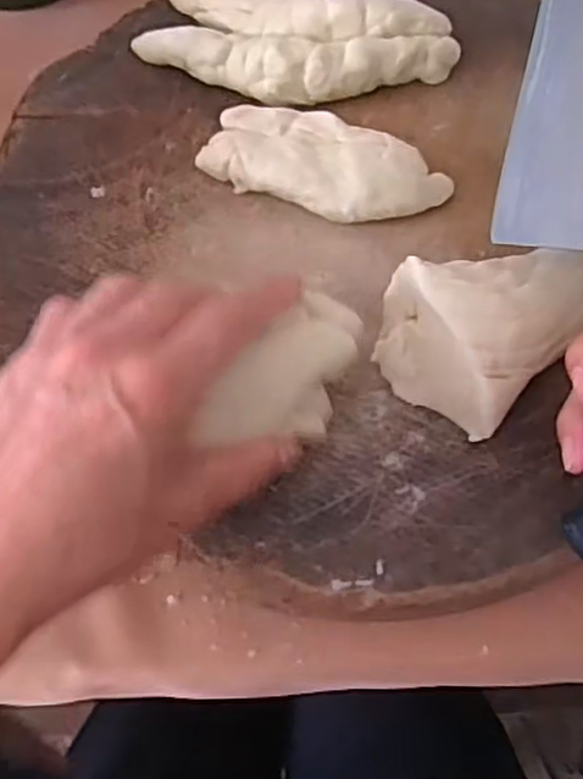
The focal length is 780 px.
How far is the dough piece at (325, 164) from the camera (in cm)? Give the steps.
Edge pixels: (215, 133), (445, 203)
Real size ≈ 11.4 cm
Size in the image = √((445 − 215)² + (203 − 133)²) = 240 px
Distance from the camera = focal length × real size ÷ size in the image = 780 × 11.4 ÷ 240 = 37.0 cm
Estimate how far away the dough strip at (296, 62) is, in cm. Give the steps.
Edge pixels: (133, 52), (457, 64)
Real size ≈ 16.4 cm
Size in the image = √((457 − 133)² + (64 − 52)²) = 324 px
Distance from the camera = focal length × real size ÷ size in the image = 780 × 16.4 ÷ 324 = 39.5 cm
